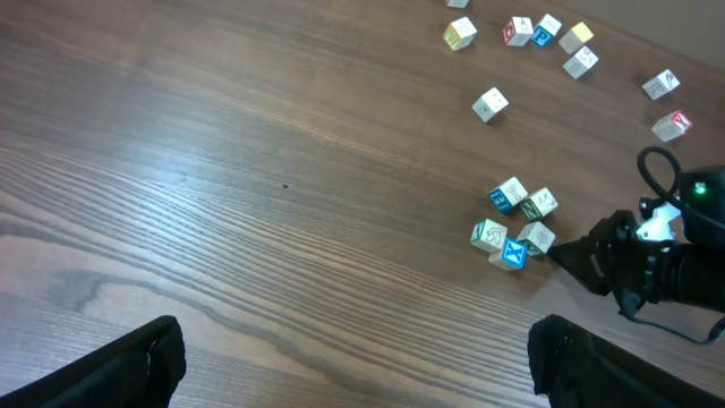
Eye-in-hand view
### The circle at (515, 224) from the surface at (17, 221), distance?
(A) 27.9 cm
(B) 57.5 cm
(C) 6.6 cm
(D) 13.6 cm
B

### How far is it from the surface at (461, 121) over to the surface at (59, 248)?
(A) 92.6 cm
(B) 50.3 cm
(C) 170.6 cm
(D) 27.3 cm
B

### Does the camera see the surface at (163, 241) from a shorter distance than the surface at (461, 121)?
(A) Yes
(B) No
A

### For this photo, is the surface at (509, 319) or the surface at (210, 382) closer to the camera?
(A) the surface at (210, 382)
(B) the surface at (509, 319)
A

